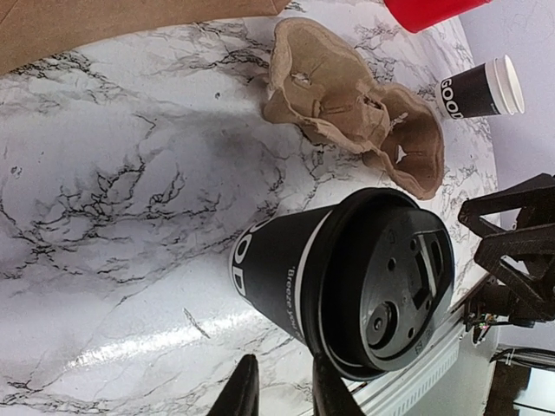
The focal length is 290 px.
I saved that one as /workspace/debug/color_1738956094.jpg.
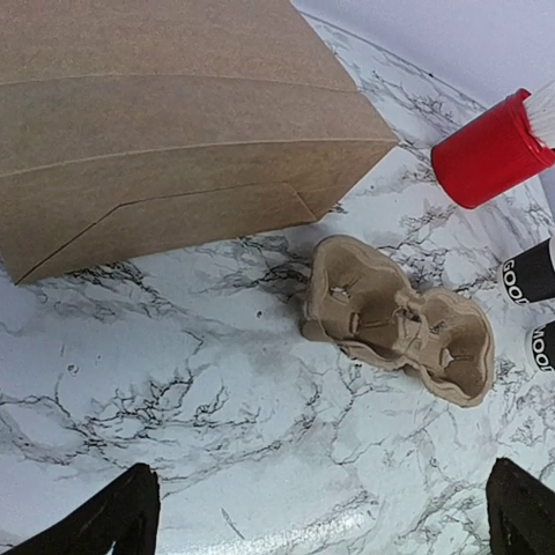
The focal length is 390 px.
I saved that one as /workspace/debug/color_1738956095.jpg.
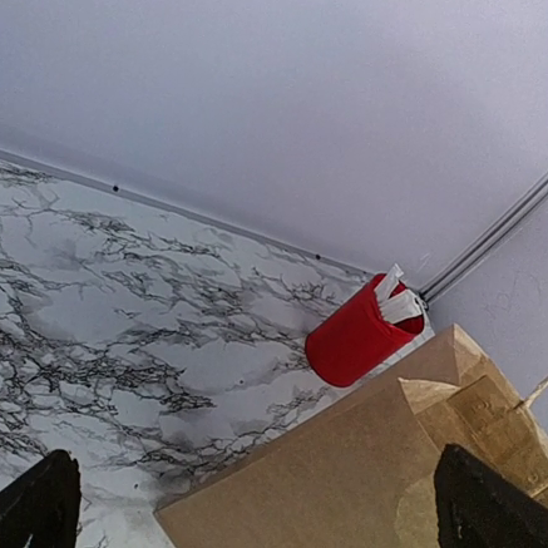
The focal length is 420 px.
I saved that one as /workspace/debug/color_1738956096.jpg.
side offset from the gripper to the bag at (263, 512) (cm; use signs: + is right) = 0.7
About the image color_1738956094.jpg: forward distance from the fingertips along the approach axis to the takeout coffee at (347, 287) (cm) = 1.6
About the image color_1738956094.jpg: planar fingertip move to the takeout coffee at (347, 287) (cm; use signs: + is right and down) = (2.1, -2.3)
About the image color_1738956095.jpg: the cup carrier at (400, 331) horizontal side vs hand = right
